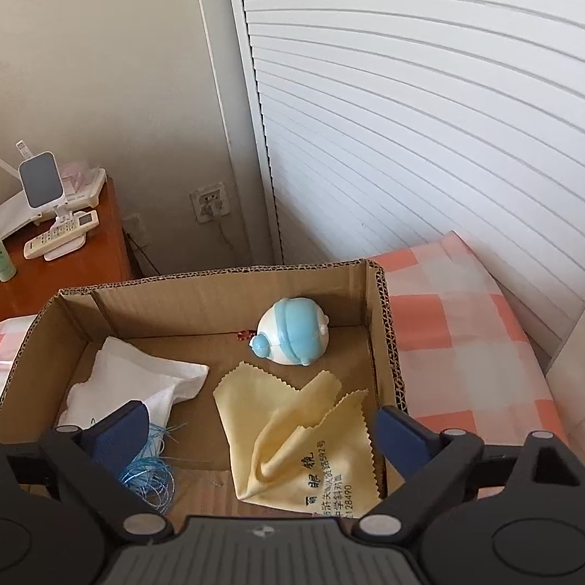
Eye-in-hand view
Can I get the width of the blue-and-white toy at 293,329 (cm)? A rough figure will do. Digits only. 5
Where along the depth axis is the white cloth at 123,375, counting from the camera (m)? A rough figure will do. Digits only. 0.29
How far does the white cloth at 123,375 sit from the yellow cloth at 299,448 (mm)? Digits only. 154
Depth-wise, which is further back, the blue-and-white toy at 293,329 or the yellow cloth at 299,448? blue-and-white toy
